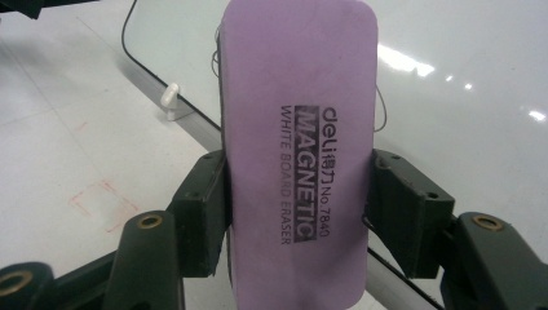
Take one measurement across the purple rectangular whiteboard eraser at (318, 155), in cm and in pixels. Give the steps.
True size: about 4.5 cm
Edges: (228, 155), (370, 155)
Apparent size = 370 - 228 = 142 px
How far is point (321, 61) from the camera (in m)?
0.081
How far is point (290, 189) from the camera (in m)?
0.085
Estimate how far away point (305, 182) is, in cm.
8.6
